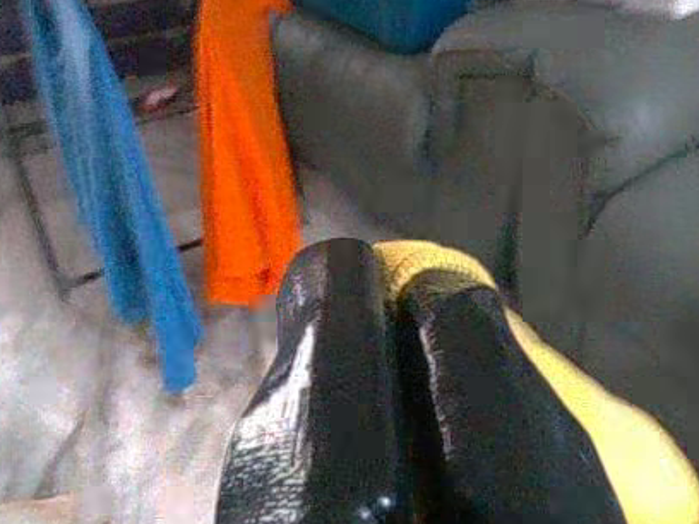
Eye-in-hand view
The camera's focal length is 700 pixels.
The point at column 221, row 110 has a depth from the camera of 85.7 cm.
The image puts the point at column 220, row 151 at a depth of 88.6 cm.
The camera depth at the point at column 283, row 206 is 97.2 cm.
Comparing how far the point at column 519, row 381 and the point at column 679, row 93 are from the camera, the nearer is the point at column 519, row 381.
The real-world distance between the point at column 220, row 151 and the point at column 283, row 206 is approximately 13.0 cm.
